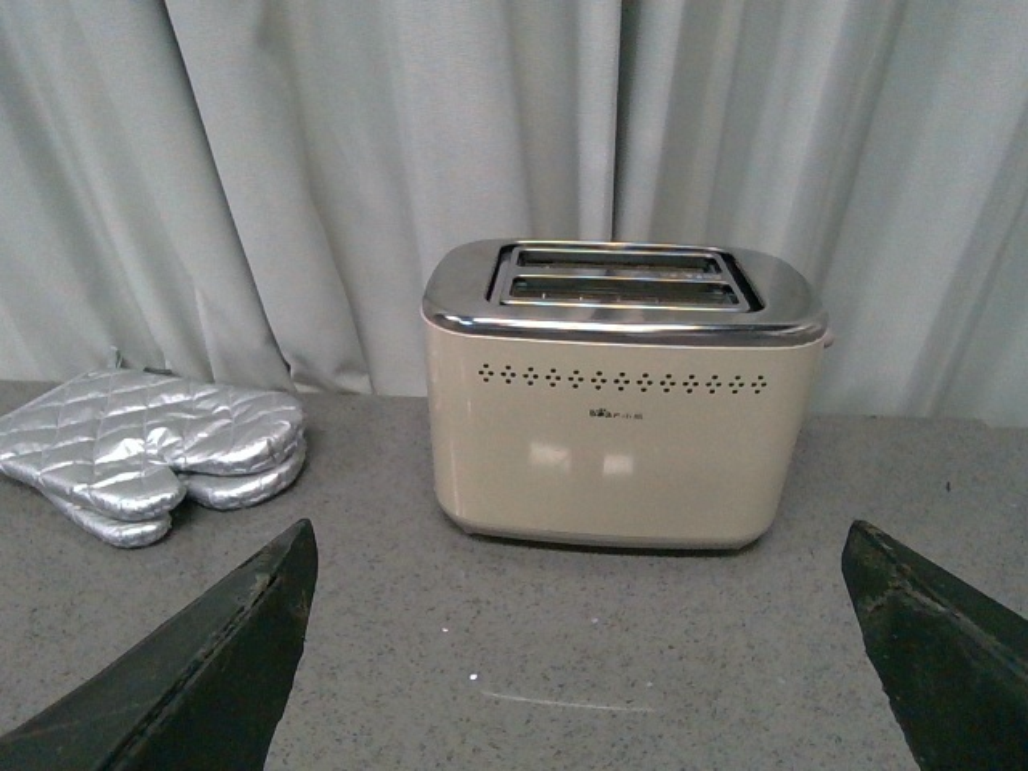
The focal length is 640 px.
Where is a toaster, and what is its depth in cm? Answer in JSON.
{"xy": [619, 386], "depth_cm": 38.1}
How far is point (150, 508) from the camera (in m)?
0.456
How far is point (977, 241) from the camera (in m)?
0.532
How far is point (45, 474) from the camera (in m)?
0.482
